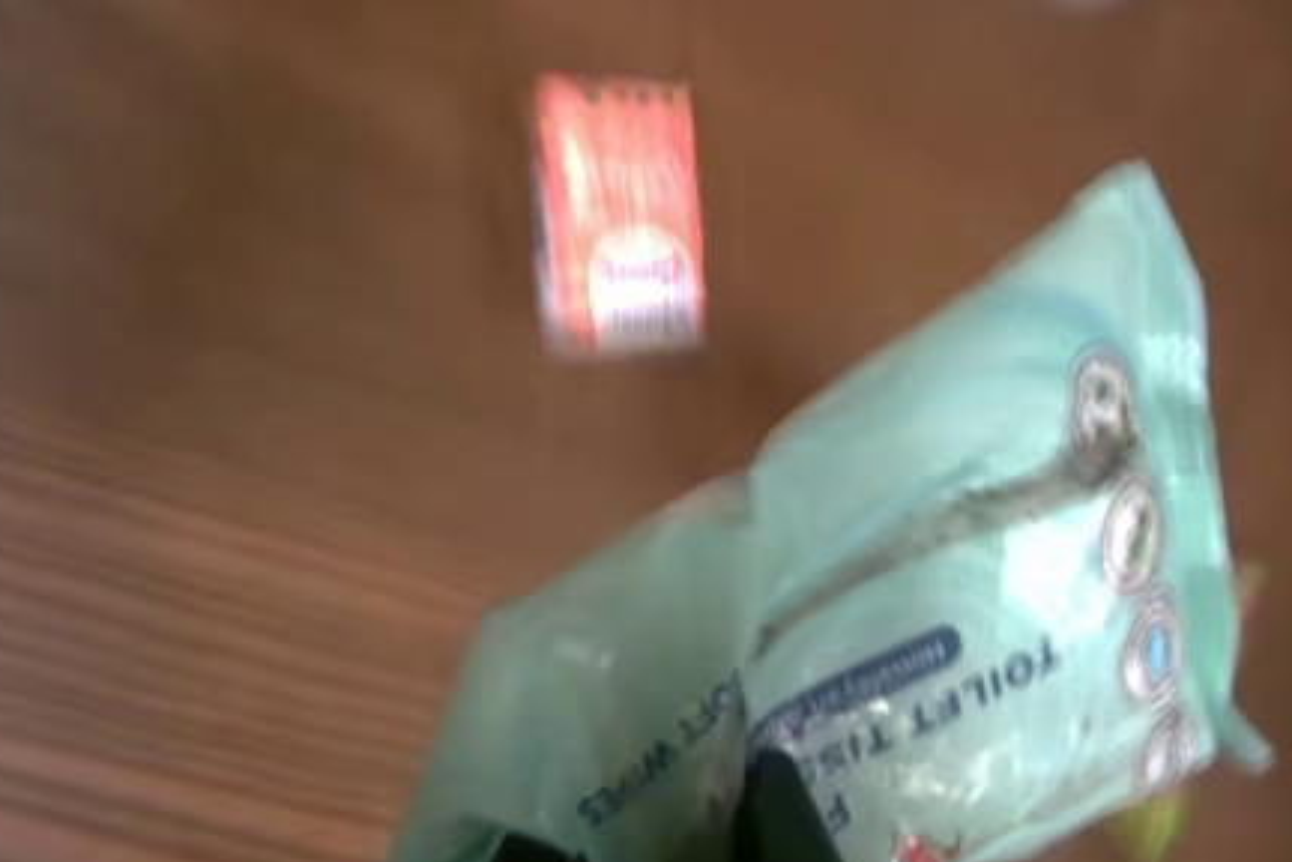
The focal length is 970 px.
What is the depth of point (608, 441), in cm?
35.2
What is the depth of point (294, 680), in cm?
30.7
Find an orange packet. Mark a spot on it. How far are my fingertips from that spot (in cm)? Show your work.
Where the fingertips would meet: pixel (666, 810), depth ≈ 9.5 cm
Orange packet: pixel (617, 178), depth ≈ 32.1 cm
Ahead = object depth - fingertip depth = 32.1 - 9.5 = 22.6 cm
Right of the fingertips ≈ -1.8 cm
Down from the fingertips ≈ -12.9 cm
Total distance = √(ahead² + right² + down²) = √(22.6² + (-1.8)² + (-12.9)²) = 26.1 cm
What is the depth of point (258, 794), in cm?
30.2
